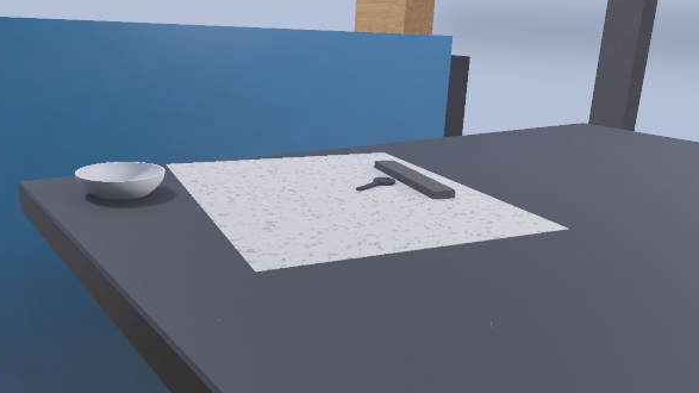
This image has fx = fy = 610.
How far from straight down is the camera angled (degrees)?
74
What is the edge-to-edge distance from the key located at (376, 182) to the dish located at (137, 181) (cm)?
17.2
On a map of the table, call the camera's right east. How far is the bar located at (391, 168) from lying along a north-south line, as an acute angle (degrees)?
23
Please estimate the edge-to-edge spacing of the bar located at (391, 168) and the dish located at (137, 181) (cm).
22.5
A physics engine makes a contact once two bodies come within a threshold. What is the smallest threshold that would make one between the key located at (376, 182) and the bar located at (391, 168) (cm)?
0.8
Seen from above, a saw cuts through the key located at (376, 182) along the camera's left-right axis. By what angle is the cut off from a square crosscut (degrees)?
46
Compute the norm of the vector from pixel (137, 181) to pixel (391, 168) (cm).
25.5
